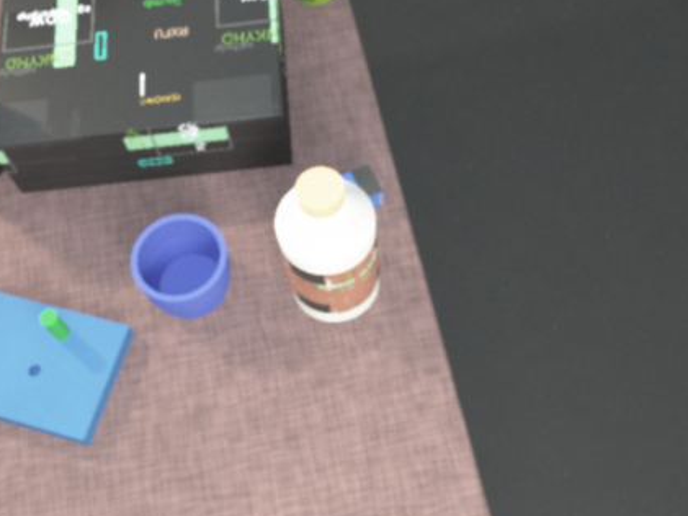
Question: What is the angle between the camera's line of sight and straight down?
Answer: 26 degrees.

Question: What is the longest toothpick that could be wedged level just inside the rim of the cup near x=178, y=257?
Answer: 0.060 m.

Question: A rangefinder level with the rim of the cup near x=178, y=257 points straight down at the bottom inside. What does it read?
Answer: 0.046 m.

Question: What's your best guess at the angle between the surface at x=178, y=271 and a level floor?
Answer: 1 degree.

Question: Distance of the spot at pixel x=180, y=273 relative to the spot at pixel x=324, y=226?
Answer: 0.167 m.

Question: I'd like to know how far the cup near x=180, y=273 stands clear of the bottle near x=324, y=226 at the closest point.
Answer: 0.041 m.

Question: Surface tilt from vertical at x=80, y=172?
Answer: 0 degrees.

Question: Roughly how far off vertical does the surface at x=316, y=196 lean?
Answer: 90 degrees.

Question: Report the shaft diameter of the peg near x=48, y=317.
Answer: 0.012 m.

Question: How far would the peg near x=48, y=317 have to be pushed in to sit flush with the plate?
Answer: 0.030 m.

